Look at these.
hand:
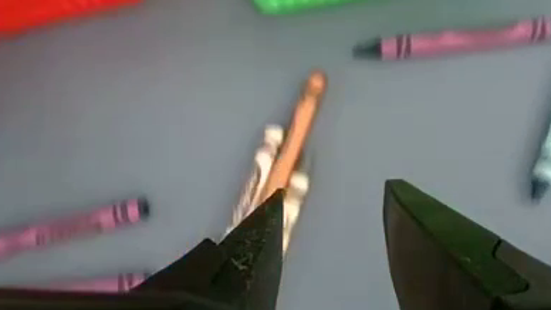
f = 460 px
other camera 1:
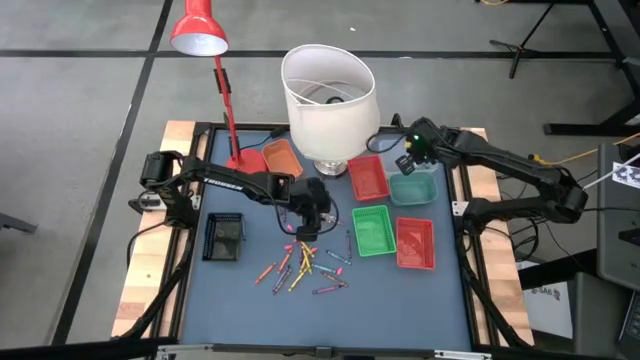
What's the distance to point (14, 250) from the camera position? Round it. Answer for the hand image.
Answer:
About 20 cm
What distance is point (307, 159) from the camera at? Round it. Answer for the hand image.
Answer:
About 20 cm
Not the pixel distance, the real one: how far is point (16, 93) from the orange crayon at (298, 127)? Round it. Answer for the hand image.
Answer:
About 14 cm
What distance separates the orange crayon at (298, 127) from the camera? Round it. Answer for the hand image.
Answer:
About 20 cm
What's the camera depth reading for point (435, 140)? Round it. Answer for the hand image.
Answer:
About 20 cm
